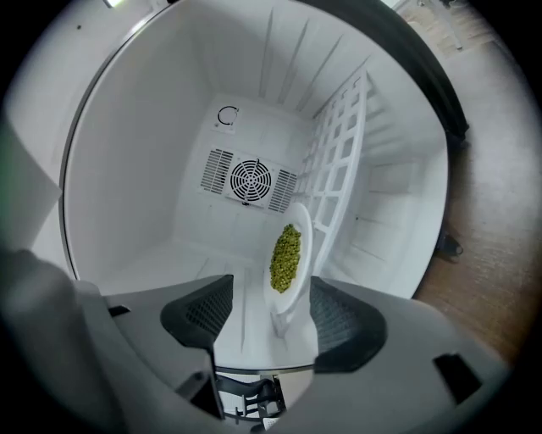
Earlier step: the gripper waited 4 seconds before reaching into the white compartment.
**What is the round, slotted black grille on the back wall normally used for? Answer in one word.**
Ventilation

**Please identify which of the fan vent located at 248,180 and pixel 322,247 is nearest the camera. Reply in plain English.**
Pixel 322,247 is nearer.

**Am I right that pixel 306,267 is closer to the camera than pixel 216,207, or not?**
yes

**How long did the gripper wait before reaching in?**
4 seconds

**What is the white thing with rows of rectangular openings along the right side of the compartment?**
It is a white grid-like rack or shelf.

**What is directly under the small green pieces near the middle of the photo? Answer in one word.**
Dish

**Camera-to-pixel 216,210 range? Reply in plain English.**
Its depth is about 0.252 m.

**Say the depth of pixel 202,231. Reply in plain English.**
Roughly 0.254 m.

